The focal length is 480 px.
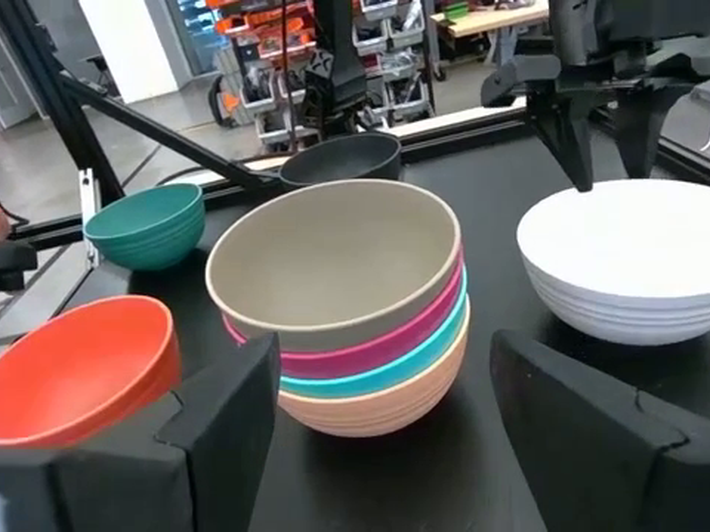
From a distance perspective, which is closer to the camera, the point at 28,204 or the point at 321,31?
the point at 321,31

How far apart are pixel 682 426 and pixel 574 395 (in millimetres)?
14

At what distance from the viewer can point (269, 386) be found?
9.3 cm

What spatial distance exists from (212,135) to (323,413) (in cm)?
312.5

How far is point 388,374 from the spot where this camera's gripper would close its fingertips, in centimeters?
13.6

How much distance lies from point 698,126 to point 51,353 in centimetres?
266.1

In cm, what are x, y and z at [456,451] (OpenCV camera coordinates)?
(6.1, 11.3, 29.4)

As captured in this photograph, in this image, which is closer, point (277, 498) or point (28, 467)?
point (28, 467)

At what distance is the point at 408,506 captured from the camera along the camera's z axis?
0.889 ft

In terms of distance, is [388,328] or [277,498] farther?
[277,498]

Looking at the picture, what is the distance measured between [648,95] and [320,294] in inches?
11.95

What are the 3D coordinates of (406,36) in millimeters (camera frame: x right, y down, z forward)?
(190, -864, 1805)

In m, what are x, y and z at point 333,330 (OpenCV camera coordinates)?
(-0.010, 0.029, 0.220)

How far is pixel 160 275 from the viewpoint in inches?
21.93

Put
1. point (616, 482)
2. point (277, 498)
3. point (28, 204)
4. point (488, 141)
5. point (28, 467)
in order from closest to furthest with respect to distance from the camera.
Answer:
point (28, 467) < point (616, 482) < point (277, 498) < point (488, 141) < point (28, 204)

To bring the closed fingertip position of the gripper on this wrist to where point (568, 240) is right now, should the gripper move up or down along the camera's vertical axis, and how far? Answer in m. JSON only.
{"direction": "up", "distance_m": 0.038}

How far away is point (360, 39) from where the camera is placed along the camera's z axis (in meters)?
1.85

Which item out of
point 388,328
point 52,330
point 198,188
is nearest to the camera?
point 388,328

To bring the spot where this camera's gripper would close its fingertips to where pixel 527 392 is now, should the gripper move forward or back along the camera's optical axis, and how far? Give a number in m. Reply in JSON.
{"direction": "back", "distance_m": 0.020}

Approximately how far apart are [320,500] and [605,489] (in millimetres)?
248

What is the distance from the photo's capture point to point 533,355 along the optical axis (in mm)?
91

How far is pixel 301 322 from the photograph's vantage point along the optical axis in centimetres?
34.2

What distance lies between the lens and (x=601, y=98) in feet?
1.28

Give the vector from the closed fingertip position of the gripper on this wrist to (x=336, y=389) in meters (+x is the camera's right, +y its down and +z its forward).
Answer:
(-0.016, 0.044, 0.132)

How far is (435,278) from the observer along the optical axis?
0.23 metres

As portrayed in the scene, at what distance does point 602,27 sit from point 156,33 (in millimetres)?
4679

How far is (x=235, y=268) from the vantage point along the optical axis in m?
0.30
